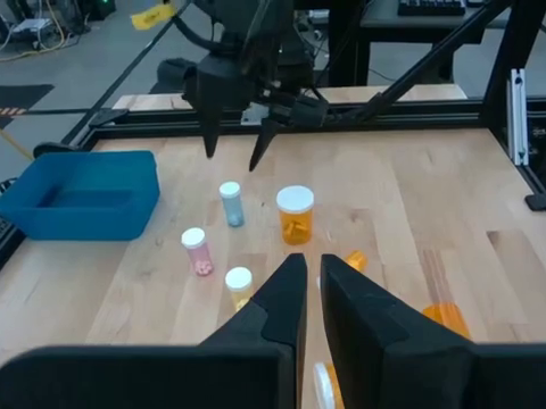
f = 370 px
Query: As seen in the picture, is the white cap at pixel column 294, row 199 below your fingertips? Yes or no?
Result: No
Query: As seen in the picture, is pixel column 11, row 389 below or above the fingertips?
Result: Below
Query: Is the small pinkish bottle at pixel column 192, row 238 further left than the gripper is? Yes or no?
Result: Yes
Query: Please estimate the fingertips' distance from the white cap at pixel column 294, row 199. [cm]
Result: Around 33.5 cm
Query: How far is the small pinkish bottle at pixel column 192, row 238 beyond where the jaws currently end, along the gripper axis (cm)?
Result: Around 27.9 cm
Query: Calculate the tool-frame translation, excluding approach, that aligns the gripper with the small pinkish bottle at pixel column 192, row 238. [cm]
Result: Left 10.9 cm / down 11.7 cm
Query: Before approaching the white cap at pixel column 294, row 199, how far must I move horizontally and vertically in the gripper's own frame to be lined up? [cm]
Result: Right 0.5 cm / down 8.6 cm
